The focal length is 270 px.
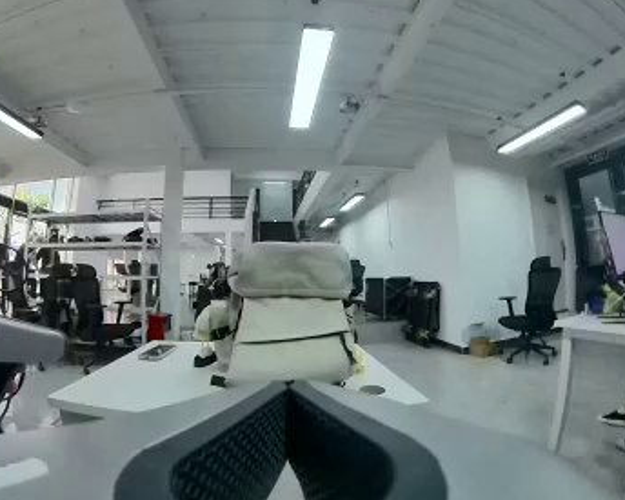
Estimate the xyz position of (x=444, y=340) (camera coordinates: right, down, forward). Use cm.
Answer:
(176.9, 120.9, 339.2)

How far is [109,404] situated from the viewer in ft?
1.387

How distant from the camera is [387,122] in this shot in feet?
10.592

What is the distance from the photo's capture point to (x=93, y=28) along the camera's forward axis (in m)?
1.311

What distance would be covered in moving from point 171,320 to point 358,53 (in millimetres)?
3811

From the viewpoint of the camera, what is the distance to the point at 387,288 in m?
4.181

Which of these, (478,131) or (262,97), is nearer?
(262,97)

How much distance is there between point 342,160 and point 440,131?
144.1cm

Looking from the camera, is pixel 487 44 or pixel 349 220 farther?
pixel 349 220

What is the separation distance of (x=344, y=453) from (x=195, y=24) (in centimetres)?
250.1

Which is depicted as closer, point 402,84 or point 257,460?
point 257,460

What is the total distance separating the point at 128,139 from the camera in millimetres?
3045

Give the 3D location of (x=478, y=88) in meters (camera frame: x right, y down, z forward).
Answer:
(1.804, -1.713, 2.444)

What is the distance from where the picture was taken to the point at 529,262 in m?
3.357

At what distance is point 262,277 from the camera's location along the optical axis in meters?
0.605

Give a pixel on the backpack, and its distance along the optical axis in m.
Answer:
[286,313], 0.595 m

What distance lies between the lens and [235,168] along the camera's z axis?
3766 mm

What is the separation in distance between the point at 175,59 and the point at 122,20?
68.6 centimetres
